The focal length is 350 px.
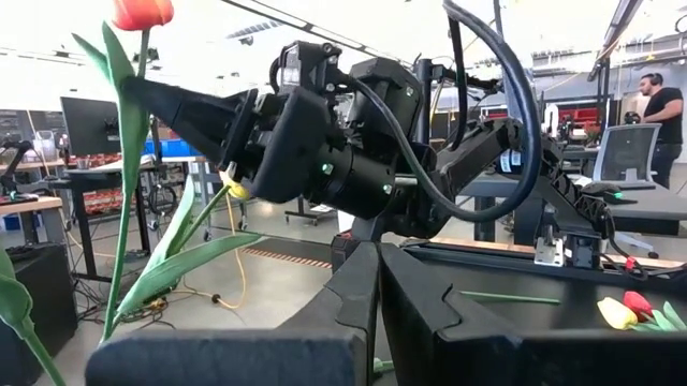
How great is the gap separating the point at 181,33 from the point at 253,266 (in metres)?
3.64

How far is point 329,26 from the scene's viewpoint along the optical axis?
14.191 ft

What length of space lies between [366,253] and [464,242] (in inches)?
32.56

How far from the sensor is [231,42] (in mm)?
4962

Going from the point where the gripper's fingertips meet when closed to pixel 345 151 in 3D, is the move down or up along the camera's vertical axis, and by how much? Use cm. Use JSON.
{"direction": "up", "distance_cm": 5.4}

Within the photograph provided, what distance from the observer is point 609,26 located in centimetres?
417.4

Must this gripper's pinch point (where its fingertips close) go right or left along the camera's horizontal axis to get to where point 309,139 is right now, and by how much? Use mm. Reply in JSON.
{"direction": "left", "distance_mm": 31}

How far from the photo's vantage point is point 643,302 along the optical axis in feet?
1.63

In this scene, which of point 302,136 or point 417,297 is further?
point 302,136

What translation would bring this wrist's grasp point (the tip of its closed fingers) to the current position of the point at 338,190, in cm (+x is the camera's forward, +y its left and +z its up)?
(16.4, 1.6, 2.4)

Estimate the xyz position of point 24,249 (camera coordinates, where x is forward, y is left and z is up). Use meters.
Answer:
(1.927, 1.805, -0.297)

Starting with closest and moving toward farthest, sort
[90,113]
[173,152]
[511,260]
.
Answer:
1. [511,260]
2. [90,113]
3. [173,152]

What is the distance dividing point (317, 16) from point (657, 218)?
420.4 cm

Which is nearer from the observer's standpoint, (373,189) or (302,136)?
(302,136)

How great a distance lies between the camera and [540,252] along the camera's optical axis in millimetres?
744

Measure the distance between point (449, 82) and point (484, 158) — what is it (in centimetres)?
91.4

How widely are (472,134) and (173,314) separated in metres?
2.45

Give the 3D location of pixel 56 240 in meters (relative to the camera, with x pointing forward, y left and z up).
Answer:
(2.225, 1.878, -0.288)

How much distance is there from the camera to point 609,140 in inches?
111.72

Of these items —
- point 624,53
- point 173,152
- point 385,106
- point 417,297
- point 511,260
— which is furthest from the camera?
point 624,53

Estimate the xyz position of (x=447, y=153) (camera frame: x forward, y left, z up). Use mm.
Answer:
(418, -121, 51)

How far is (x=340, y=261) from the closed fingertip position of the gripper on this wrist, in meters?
2.47

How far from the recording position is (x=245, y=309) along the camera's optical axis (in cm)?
235.4

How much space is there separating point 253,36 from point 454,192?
5.29 metres

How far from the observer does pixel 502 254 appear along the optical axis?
765 mm

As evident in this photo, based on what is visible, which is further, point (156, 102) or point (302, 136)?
point (156, 102)

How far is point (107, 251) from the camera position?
3.36 m
